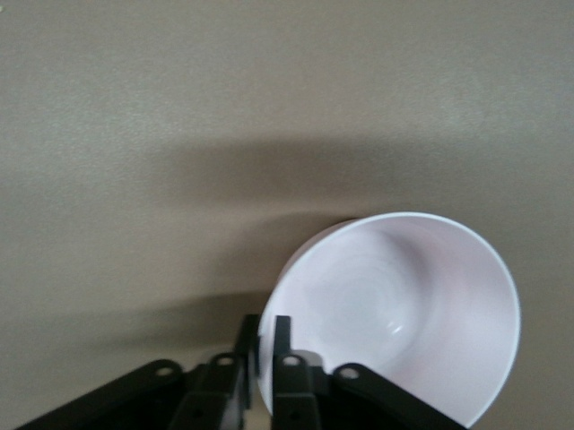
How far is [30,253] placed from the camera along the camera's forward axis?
0.16 meters

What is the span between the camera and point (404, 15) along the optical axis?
169mm

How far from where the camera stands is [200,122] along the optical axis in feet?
0.54

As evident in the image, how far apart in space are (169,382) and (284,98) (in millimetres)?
129

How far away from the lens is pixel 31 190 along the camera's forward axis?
0.16 meters

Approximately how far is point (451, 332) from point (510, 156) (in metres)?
0.10

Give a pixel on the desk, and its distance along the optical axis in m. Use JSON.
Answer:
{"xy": [178, 107], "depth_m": 0.161}

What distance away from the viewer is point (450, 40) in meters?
0.17

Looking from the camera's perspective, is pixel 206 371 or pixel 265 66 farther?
pixel 265 66

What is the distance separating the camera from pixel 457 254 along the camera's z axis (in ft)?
0.52

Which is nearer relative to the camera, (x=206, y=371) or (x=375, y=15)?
(x=206, y=371)

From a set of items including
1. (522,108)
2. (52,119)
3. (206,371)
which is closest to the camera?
(206,371)

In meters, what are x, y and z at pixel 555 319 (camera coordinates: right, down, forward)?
(0.166, 0.063, 0.215)

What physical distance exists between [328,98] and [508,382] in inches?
8.19

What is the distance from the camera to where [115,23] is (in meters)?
0.15

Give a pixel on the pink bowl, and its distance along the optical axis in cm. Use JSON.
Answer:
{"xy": [404, 305], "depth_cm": 18.3}

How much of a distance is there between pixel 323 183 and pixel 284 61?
0.06 metres

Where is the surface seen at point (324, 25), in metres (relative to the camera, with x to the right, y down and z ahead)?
(0.016, -0.092, 0.164)

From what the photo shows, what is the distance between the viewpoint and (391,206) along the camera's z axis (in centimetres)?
18.6
